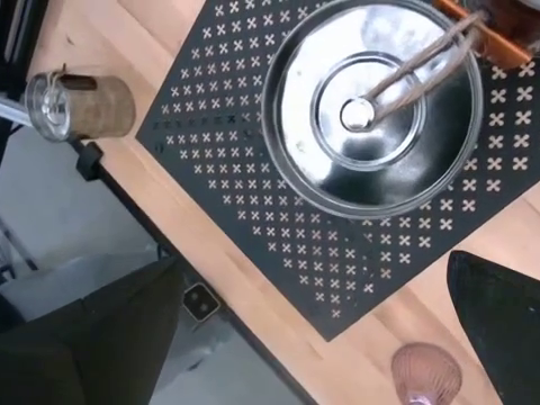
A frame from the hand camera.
the surface at (287, 375) ↔ the surface at (111, 115) distance = 39 cm.
camera range to the surface at (177, 244) = 50 cm.
the surface at (245, 144)–the surface at (539, 331) distance = 21 cm.
